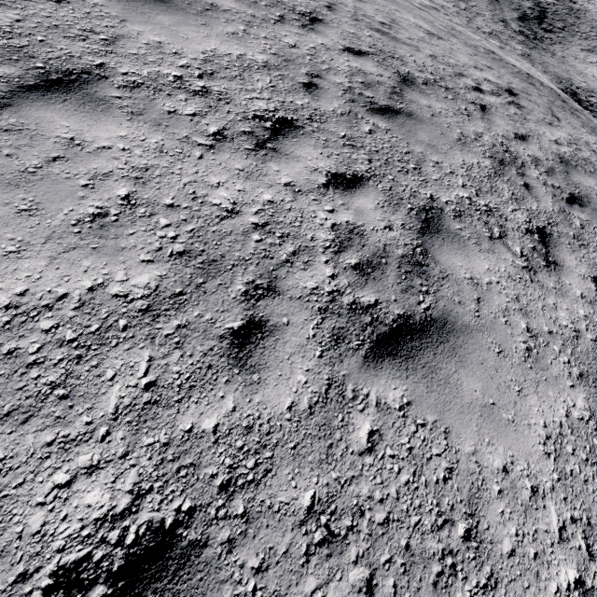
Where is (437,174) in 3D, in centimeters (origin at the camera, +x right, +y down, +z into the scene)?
(204, -181, 436)

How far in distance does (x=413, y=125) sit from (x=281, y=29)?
284cm

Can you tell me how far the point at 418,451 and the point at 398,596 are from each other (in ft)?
2.62

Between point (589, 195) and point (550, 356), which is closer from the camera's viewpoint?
point (550, 356)

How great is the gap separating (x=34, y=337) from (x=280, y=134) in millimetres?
3099

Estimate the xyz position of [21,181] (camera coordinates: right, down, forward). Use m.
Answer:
(-2.04, -0.87, 2.21)

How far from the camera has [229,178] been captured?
289cm

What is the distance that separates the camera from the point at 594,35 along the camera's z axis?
62188 mm

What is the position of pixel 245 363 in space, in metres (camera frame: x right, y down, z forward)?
(-0.36, 0.44, 2.04)

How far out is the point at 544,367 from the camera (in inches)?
119

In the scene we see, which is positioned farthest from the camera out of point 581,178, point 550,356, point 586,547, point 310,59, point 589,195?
point 581,178

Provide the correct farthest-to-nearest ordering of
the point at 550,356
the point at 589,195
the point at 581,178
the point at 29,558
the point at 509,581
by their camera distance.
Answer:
1. the point at 581,178
2. the point at 589,195
3. the point at 550,356
4. the point at 509,581
5. the point at 29,558

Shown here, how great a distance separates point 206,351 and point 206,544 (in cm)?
103

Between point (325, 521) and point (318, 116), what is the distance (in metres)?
4.42

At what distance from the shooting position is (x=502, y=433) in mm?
2453

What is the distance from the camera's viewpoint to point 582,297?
13.0 feet

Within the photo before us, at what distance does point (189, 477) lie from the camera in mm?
1636

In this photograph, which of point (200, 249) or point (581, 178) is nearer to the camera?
point (200, 249)

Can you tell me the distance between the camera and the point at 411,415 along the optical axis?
2262mm

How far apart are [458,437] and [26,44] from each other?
5.42m

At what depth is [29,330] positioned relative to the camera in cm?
174

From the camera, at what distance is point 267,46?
183 inches

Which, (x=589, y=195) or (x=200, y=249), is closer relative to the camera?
(x=200, y=249)
